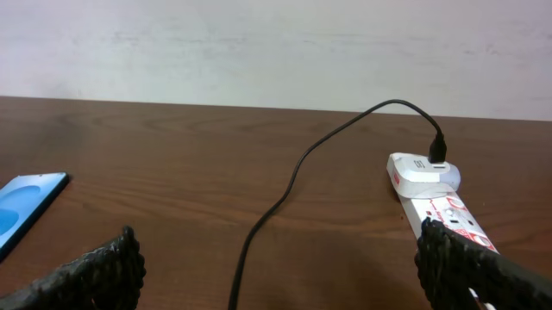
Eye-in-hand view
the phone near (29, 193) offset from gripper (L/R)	32.0 cm left.
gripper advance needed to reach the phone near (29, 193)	23.4 cm.
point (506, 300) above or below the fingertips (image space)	Below.
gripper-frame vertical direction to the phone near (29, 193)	Down.
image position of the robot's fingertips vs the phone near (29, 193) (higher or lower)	Lower.
